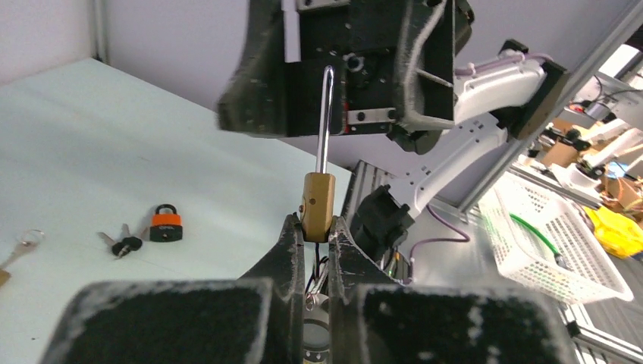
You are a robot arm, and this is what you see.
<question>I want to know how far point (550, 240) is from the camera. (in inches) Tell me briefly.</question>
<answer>The range from the camera to point (550, 240) is 34.0 in.</answer>
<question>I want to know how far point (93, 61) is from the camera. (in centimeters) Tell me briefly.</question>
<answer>Measured from the camera, point (93, 61) is 78.7 cm away.</answer>
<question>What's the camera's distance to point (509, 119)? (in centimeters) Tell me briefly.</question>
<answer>Looking through the camera, point (509, 119) is about 46.9 cm away.</answer>
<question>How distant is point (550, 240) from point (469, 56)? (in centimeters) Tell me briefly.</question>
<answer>The distance from point (469, 56) to point (550, 240) is 55.1 cm.</answer>
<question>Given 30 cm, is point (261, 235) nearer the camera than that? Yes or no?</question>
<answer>no</answer>
